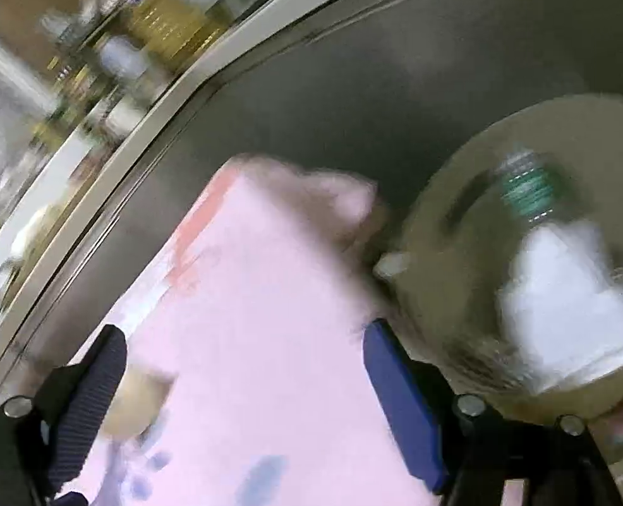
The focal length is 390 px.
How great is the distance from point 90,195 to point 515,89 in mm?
768

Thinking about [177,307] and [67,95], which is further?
[67,95]

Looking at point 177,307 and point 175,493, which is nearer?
point 175,493

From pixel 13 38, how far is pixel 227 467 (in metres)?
1.540

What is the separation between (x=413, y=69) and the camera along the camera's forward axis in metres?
0.449

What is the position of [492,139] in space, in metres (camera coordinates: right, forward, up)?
(0.139, 0.261, 0.081)

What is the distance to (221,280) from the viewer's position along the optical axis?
33.5 centimetres

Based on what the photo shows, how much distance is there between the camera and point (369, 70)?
1.633 ft

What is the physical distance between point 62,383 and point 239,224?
0.300 metres

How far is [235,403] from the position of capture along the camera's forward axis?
0.232 m

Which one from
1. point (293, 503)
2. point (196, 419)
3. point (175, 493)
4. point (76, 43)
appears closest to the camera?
point (293, 503)

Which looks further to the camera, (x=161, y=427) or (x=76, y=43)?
(x=76, y=43)

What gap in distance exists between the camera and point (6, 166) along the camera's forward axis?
1.036 metres

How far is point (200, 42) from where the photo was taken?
3.060 ft

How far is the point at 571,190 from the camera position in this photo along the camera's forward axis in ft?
0.752

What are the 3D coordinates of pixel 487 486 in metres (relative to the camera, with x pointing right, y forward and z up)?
(0.034, 0.057, -0.043)

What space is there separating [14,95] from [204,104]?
90.2 centimetres

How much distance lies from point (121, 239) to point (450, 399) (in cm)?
80.0

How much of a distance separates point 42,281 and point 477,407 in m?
0.831

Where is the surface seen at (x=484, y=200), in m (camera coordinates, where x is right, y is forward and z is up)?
(0.130, 0.268, 0.036)

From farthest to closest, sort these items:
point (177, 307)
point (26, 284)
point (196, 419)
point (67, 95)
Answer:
point (67, 95), point (26, 284), point (177, 307), point (196, 419)

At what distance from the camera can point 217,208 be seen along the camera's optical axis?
1.427 ft

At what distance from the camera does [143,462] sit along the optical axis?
25.3cm
